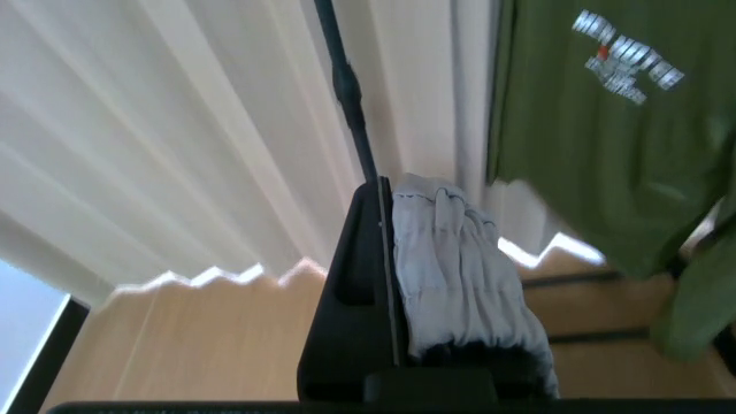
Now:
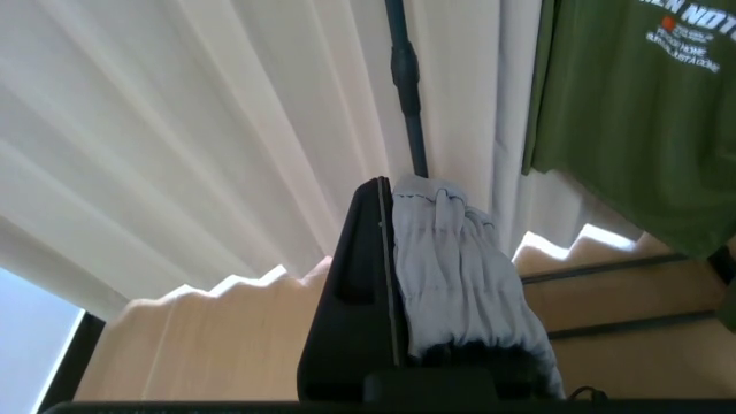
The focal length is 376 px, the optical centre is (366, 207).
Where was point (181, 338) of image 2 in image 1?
[160, 328]
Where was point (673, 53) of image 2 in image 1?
[605, 82]
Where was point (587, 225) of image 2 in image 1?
[558, 235]
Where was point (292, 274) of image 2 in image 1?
[268, 273]
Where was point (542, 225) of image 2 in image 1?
[513, 234]
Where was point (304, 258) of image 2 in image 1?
[280, 258]
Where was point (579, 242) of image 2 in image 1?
[549, 251]
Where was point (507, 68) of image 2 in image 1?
[463, 85]
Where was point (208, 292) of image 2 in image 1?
[190, 281]
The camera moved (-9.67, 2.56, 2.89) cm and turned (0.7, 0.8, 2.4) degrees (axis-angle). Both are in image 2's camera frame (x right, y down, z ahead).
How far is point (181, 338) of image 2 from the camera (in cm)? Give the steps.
Match in image 1: (160, 328)
Lens distortion: small
Without the rotation = (160, 328) rotated by (-0.7, -0.8, -2.4) degrees = (158, 343)
Parallax in x = 158 − 181 = -23 px
Pixels from centre = 158 − 366 = -208 px
Depth = (focal length × move right − pixels from centre × move ahead) ÷ parallax = (376 × (-9.67) − (-208) × 2.89) ÷ (-23) = (-3635.92 − (-601.12)) ÷ (-23) = -3034.8 ÷ (-23) = 131.9 cm
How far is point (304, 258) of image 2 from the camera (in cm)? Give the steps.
Match in image 1: (280, 258)
Lens distortion: small
Without the rotation = (280, 258) rotated by (-0.7, -0.8, -2.4) degrees = (277, 267)
Parallax in x = 277 − 304 = -27 px
Pixels from centre = 277 − 366 = -89 px
Depth = (focal length × move right − pixels from centre × move ahead) ÷ parallax = (376 × (-9.67) − (-89) × 2.89) ÷ (-27) = (-3635.92 − (-257.21)) ÷ (-27) = -3378.71 ÷ (-27) = 125.1 cm
